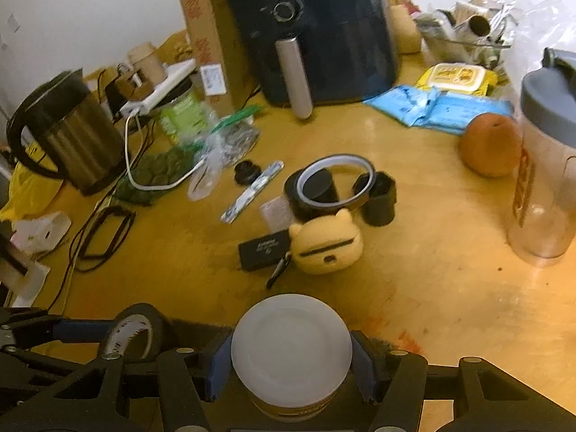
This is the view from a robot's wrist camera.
If both were identical tools, which would look larger to this wrist camera, the kettle at (70, 132) or the white jar at (292, 343)?
the white jar
Nudge the white jar at (292, 343) a little leftward in the picture: are the kettle at (70, 132) and the white jar at (292, 343) then further apart or closer together?
closer together
If the white jar at (292, 343) and the shaker bottle at (564, 168) swapped places, which way would the white jar at (292, 343) have to move across the image, left or right?
right
The arm must reach the kettle at (70, 132), starting from the shaker bottle at (564, 168); which direction across the image is that, left or right?
left
Would you need to add to the orange fruit at (489, 150)'s x-coordinate to reach the centre's x?
no
In top-left-origin pixel coordinates, would checking whether the y of the shaker bottle at (564, 168) exceeds the y of the white jar at (292, 343) return true?
no
